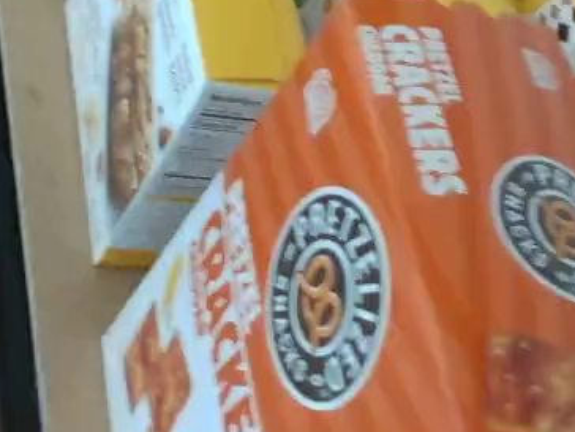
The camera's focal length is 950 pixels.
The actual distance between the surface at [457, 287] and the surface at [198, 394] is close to 11.9 centimeters.
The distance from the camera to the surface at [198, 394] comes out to 30.0 centimeters.
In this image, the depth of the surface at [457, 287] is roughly 21.0 centimeters.
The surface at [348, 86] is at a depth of 24.1 centimeters.
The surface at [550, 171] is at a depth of 24.1 centimeters.
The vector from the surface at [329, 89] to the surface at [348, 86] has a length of 0.9 centimeters.
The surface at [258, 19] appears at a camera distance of 34.8 centimeters.
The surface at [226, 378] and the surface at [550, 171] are 10.9 centimeters apart.
